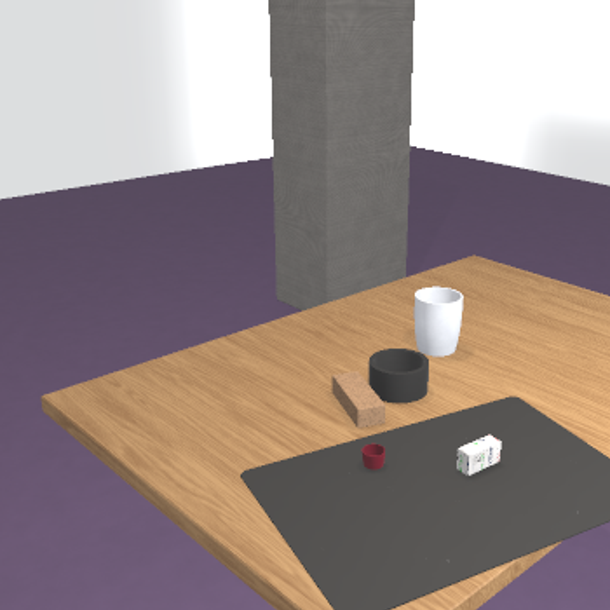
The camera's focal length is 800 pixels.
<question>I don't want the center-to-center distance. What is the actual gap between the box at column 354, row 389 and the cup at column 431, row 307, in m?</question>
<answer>0.16 m</answer>
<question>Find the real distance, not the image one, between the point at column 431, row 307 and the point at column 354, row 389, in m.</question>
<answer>0.22 m</answer>
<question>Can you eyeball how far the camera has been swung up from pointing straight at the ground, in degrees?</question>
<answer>68 deg</answer>
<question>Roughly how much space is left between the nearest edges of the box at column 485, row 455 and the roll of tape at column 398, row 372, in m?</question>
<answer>0.17 m</answer>
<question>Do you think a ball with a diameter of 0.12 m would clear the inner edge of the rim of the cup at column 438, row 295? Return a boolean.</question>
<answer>False</answer>
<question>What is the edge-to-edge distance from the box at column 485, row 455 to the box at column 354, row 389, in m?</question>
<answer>0.15 m</answer>
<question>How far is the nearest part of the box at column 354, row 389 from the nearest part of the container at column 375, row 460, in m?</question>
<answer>0.08 m</answer>
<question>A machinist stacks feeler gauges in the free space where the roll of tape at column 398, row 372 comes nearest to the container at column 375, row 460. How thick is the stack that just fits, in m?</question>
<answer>0.15 m</answer>
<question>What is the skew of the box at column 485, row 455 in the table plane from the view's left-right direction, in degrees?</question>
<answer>33 deg</answer>
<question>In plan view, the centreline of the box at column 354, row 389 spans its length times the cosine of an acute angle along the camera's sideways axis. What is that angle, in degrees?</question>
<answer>73 deg</answer>
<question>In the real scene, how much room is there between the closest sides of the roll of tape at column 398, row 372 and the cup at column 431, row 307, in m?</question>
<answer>0.08 m</answer>
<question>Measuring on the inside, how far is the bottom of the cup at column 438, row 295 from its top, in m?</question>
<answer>0.09 m</answer>
